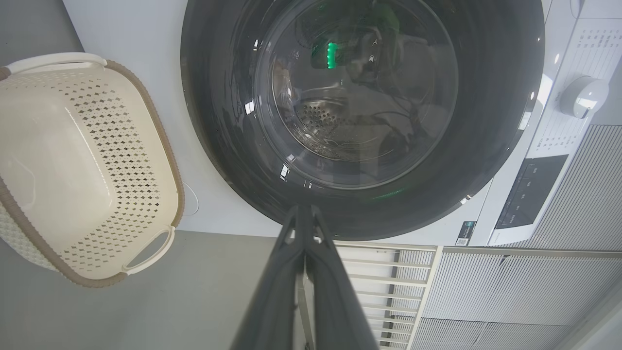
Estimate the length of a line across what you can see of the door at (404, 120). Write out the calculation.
True size ≈ 43.8 cm
Edge pixels: (192, 120), (520, 120)
Size in pixels = 520 − 192 = 328 px
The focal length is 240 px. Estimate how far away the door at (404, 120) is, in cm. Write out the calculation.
Distance = focal length × true size ÷ size in pixels = 240 × 43.8 ÷ 328 = 32.0 cm
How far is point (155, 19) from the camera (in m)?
0.330
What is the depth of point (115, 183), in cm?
44.0
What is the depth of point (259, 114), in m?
0.377
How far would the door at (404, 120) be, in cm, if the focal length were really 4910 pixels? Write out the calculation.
Distance = focal length × true size ÷ size in pixels = 4910 × 43.8 ÷ 328 = 655.7 cm
